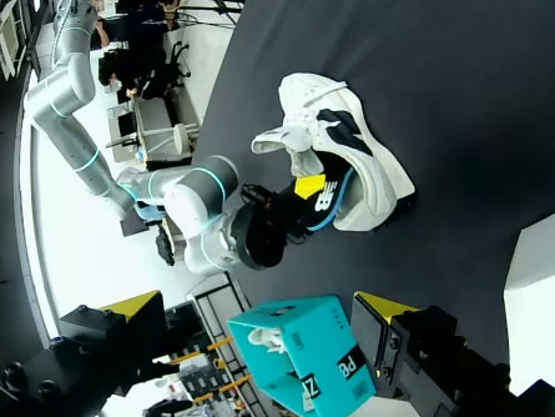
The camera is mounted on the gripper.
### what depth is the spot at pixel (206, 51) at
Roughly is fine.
2.4 metres.

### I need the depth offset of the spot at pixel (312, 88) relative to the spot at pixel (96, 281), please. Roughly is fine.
-2.2 metres.

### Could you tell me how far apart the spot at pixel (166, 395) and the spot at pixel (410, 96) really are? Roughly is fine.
3.6 metres.

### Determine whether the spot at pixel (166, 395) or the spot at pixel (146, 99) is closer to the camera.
The spot at pixel (166, 395).

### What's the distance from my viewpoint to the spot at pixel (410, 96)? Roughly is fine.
0.3 metres.

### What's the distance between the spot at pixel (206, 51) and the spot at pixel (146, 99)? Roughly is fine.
1.4 metres.

